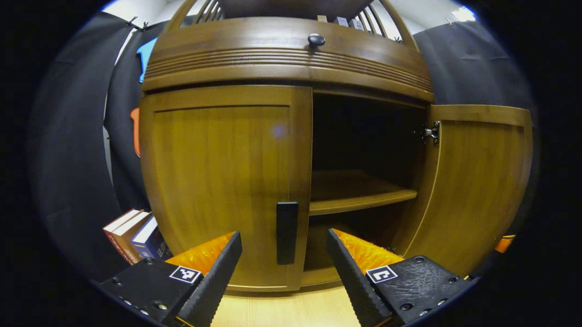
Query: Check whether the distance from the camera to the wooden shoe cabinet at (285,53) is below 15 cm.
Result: no
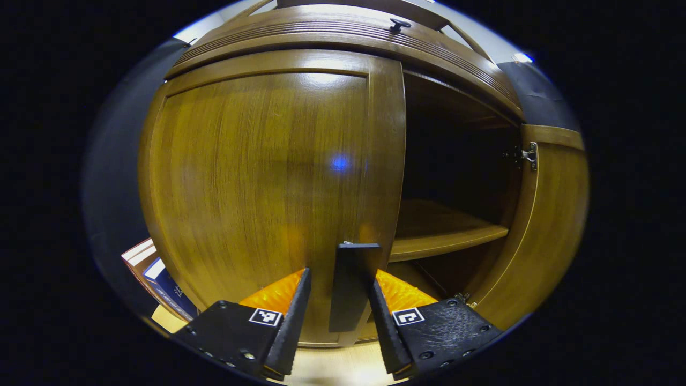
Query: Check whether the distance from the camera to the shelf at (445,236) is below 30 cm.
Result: yes
